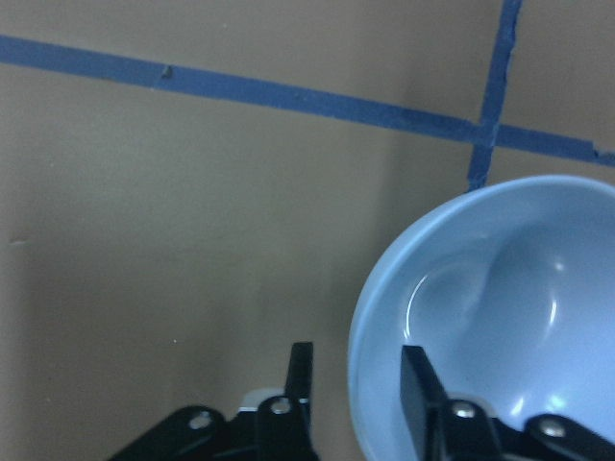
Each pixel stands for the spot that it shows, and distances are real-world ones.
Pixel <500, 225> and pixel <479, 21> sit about 8.8 cm from each other.
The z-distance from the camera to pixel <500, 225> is 17.9 cm.
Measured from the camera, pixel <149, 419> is 20.1 cm away.
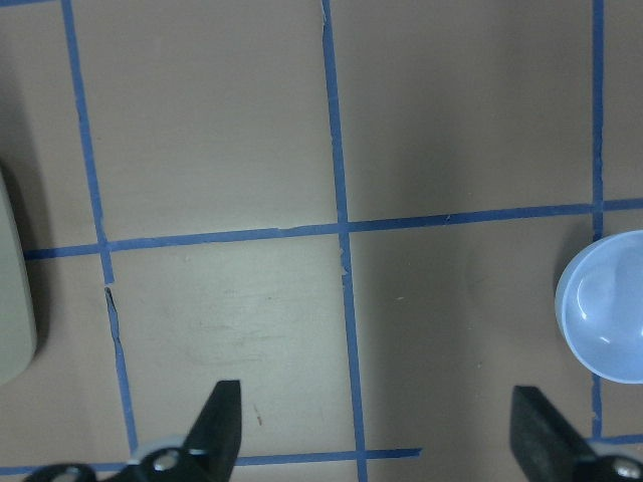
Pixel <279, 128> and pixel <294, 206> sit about 7.6 cm from each other.
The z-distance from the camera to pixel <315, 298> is 46.7 cm.
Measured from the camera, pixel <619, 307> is 44.8 cm away.
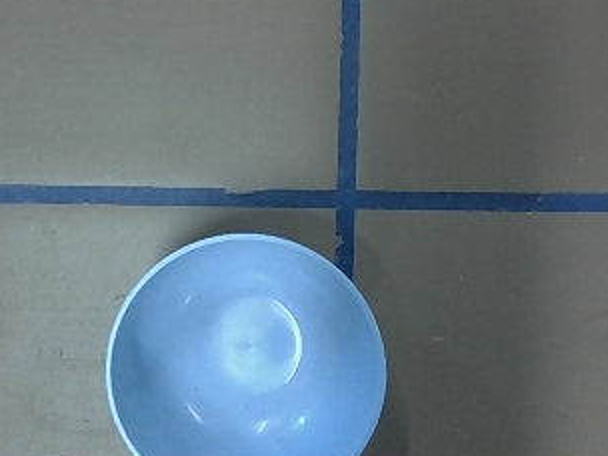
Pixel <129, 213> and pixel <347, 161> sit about 12.1 cm from each other.
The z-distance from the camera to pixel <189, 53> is 48.4 cm.
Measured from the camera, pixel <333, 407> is 49.5 cm away.
